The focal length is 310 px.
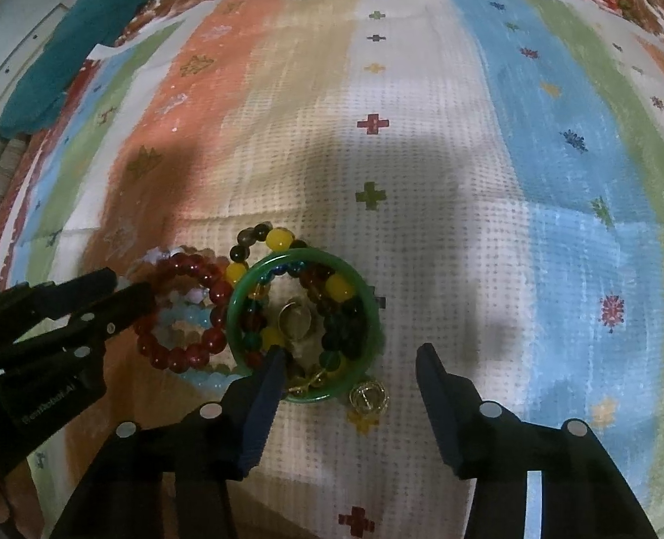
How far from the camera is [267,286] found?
0.505ft

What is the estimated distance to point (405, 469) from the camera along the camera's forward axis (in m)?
0.114

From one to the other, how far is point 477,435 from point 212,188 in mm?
192

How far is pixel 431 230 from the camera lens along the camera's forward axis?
5.61 inches

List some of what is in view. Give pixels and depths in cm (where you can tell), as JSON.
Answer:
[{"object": "green bangle", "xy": [303, 322]}, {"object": "small gold charm", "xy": [367, 397], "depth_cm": 12.9}, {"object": "striped cloth", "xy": [579, 193], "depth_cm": 13.0}, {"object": "light blue bead bracelet", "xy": [193, 319]}]

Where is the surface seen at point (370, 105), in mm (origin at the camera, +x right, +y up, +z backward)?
(23, 107, -177)

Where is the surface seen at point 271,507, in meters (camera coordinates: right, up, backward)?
(-0.035, -0.123, -0.121)

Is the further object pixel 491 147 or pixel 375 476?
pixel 491 147

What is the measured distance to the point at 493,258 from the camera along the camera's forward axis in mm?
131

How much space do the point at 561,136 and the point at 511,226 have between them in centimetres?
9.0

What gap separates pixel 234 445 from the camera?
0.212 ft

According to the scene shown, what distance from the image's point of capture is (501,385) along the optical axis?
0.379 feet

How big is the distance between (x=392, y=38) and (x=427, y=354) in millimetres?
246

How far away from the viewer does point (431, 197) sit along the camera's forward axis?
0.147 metres

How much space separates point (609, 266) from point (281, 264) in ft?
0.584

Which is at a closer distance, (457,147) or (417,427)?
(417,427)

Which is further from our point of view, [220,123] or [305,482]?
[220,123]

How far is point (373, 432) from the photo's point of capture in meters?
0.124
